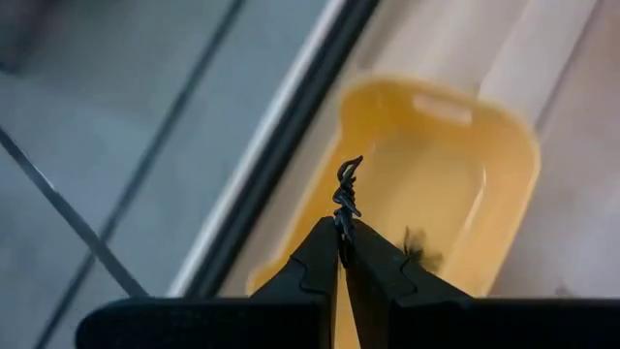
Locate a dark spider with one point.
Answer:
(345, 187)

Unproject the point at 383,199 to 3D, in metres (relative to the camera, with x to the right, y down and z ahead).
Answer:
(0.047, 0.015, 0.210)

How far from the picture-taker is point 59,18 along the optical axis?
198.3cm

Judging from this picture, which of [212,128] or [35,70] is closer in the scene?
[212,128]

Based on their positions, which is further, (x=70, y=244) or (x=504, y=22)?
(x=70, y=244)

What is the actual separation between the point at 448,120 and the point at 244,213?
0.15m

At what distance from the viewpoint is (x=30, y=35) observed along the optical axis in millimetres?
2066

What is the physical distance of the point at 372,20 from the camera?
0.24m

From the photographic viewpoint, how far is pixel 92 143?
1.64m

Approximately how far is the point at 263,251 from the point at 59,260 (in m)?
1.85

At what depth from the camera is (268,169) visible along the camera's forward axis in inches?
9.18

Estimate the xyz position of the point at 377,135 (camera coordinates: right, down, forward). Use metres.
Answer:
(0.043, -0.028, 0.212)

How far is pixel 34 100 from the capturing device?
1916 mm

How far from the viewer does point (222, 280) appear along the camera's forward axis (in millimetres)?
241

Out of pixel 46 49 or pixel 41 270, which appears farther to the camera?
pixel 46 49

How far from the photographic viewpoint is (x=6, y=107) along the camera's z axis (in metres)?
2.01

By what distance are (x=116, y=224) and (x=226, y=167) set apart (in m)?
0.65

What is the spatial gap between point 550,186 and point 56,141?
2.25m
